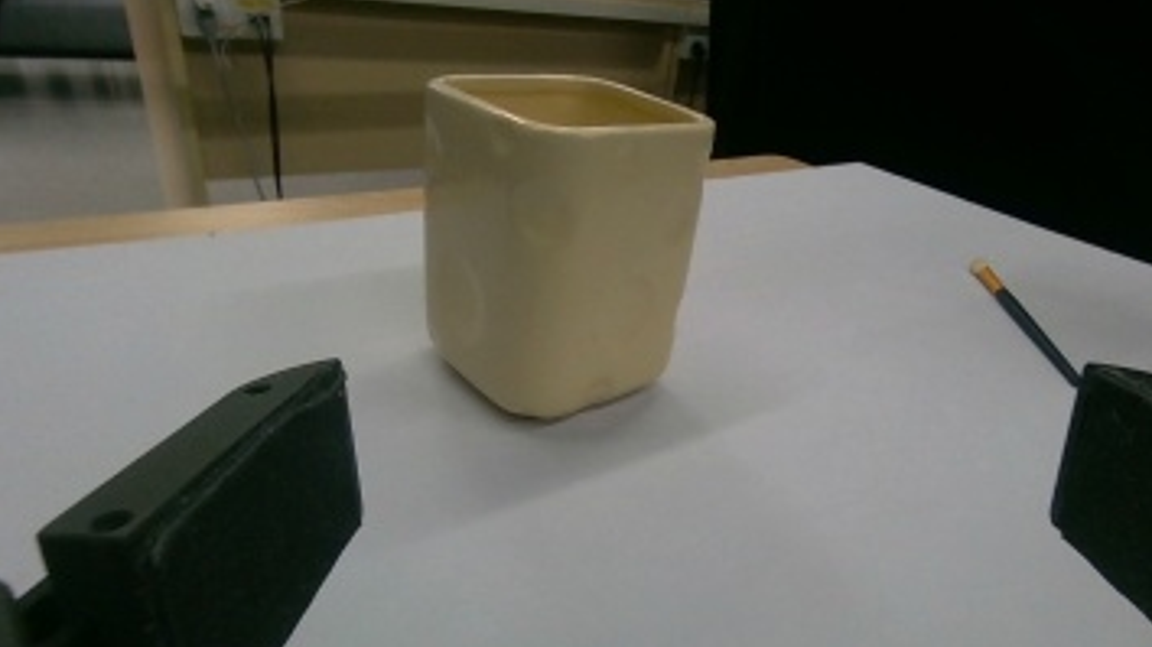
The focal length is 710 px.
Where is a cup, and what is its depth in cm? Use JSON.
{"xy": [567, 157], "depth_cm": 21.2}
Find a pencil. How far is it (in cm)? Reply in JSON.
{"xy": [984, 271], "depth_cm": 48.0}
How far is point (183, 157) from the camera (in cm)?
141.5
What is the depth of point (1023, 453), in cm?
30.1
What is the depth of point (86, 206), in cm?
206.4
